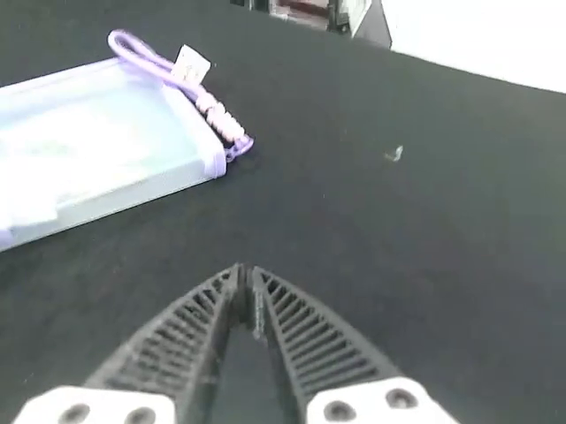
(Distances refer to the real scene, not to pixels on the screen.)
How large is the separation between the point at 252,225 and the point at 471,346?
0.18 m

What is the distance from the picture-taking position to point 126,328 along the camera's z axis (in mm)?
250

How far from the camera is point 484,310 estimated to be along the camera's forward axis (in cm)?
31.2

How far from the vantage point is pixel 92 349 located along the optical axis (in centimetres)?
24.0

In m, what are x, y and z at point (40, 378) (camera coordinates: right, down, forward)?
(-0.134, 0.096, 0.226)

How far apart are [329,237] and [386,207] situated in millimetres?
64

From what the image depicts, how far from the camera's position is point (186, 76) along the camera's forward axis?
0.36m

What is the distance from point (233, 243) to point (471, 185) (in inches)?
9.30

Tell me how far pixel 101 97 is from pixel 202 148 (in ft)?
0.35

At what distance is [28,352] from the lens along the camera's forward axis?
0.23 meters

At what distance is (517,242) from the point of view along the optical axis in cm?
35.6

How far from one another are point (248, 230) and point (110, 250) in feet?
0.32

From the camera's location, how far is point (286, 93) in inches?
15.51

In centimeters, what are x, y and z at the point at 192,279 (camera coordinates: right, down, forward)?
(-5.8, 4.9, 27.3)

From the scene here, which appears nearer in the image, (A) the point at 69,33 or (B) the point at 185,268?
(B) the point at 185,268

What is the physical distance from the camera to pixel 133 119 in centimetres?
33.8

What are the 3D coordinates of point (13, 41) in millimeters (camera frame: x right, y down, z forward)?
(-243, -153, 368)

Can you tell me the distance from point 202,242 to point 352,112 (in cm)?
20.6

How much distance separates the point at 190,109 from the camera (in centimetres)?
34.1

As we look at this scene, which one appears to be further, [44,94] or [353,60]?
[353,60]
